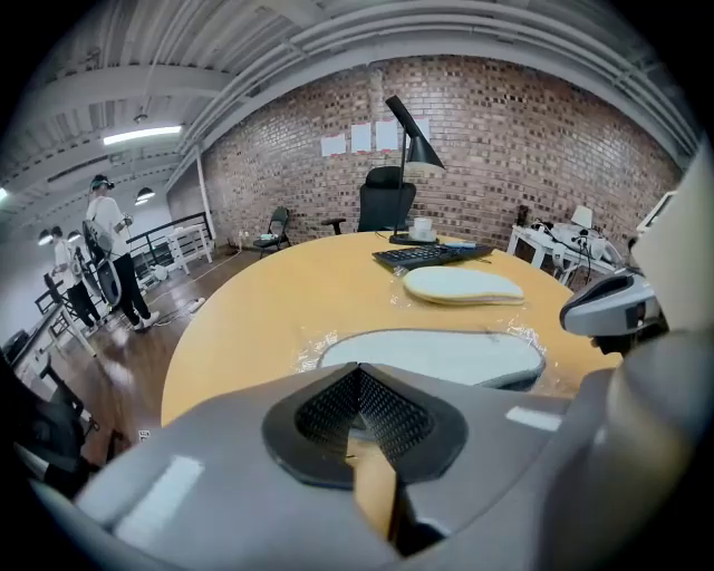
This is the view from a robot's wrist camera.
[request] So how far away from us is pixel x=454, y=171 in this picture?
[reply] 124.7 centimetres.
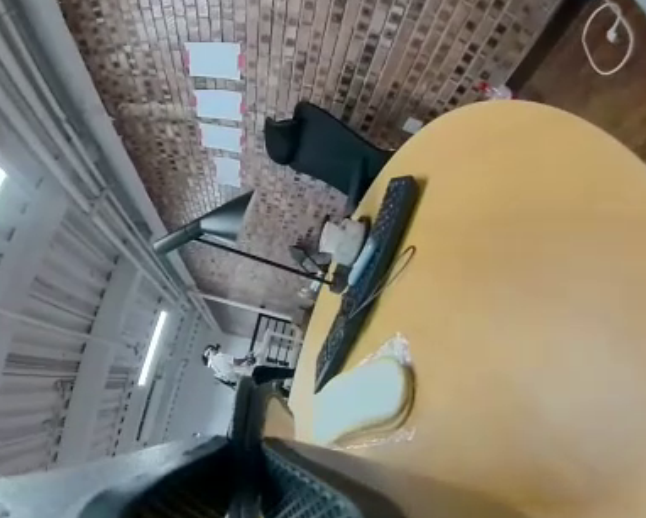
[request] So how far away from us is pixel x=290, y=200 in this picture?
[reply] 223.8 centimetres.
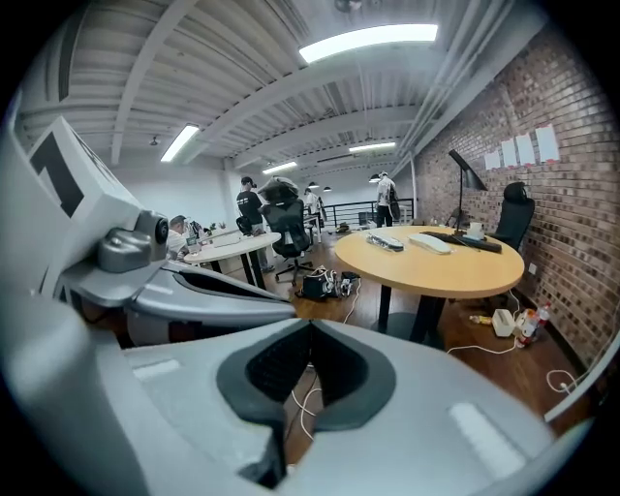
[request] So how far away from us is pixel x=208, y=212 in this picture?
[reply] 353.0 centimetres.
